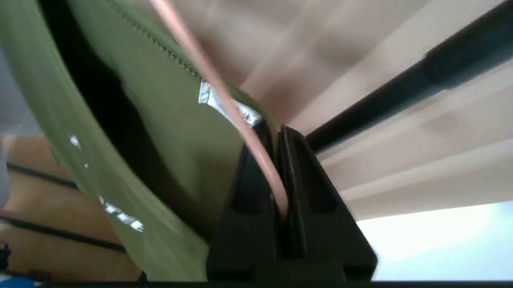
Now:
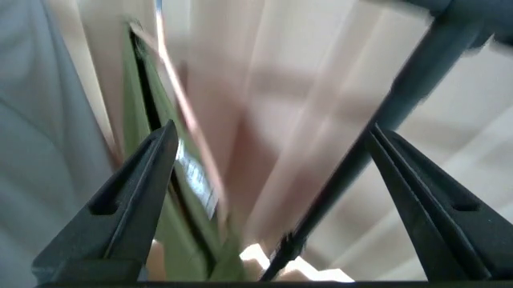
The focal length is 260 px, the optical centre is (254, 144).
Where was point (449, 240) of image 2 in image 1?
on the gripper
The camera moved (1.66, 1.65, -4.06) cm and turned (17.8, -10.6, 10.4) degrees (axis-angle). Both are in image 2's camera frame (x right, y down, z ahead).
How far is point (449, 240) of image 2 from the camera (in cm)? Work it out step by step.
In image 1: it moves with the camera, so can't triangulate
Depth ~ 8.7 cm
